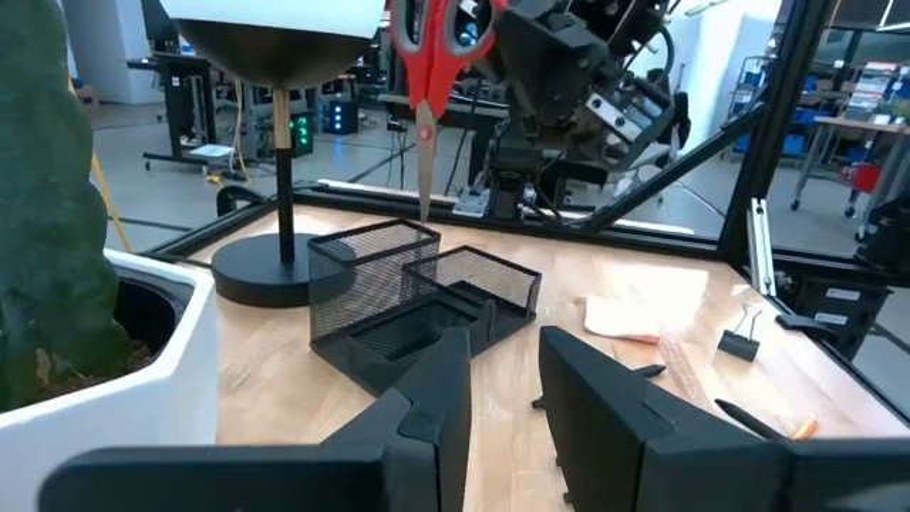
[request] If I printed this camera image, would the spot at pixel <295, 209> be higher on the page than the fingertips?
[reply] Yes.
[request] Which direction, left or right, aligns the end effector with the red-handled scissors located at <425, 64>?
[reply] It's left for the red-handled scissors located at <425, 64>.
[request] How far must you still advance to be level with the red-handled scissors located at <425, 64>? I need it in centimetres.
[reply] Around 18.8 centimetres forward.
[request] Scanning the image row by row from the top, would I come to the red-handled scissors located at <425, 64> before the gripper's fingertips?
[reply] Yes.
